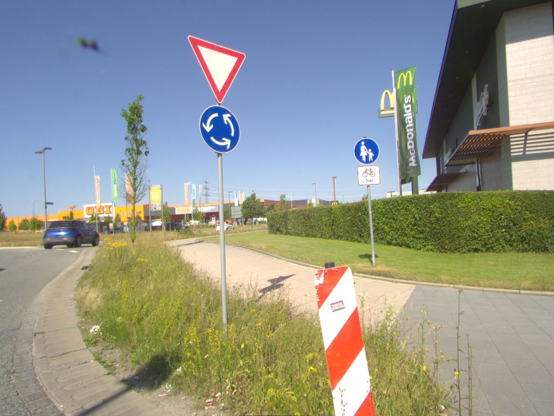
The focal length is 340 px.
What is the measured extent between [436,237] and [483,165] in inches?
466

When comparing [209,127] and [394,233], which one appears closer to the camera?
[209,127]

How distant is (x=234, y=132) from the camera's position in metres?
4.46

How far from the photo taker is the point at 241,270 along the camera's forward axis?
8.68 meters

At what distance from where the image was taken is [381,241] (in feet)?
41.0

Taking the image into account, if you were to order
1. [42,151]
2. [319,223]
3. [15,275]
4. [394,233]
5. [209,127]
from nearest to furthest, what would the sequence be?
[209,127]
[15,275]
[394,233]
[319,223]
[42,151]

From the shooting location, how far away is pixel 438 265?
7.93m

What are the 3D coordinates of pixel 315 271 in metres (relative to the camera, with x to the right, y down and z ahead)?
(0.90, 1.43, 7.97)

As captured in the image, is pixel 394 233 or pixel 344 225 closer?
pixel 394 233

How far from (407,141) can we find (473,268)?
15848mm

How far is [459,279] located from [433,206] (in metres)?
4.10

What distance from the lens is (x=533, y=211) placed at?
877cm

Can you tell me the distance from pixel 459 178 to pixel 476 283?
82.5 feet

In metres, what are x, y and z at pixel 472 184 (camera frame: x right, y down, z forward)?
(12.92, -1.51, 22.68)

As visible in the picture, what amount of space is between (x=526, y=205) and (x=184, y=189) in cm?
6794

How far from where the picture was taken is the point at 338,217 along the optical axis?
15455 mm

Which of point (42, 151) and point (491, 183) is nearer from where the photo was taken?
point (491, 183)

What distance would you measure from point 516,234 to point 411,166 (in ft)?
45.4

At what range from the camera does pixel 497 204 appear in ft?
29.8

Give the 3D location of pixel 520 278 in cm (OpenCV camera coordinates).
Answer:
(444, 124, 623)

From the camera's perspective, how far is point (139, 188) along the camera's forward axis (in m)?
13.9

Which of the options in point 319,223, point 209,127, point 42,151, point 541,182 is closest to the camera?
point 209,127

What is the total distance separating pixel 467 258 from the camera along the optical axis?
9031 mm
